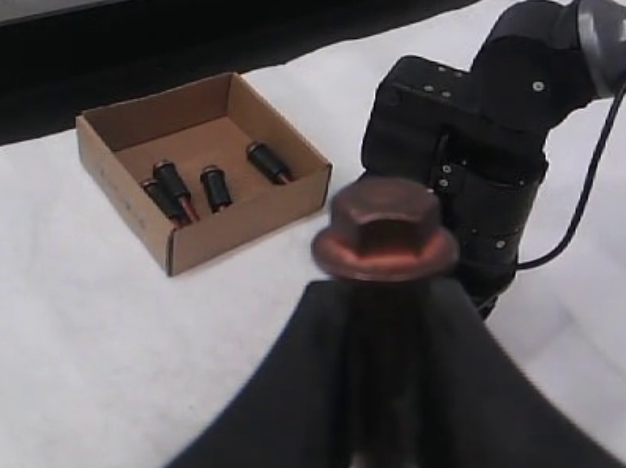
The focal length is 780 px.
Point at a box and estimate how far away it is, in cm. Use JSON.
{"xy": [202, 125], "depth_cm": 72.8}
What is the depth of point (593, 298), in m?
0.648
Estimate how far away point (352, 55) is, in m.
0.871
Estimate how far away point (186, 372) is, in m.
0.529
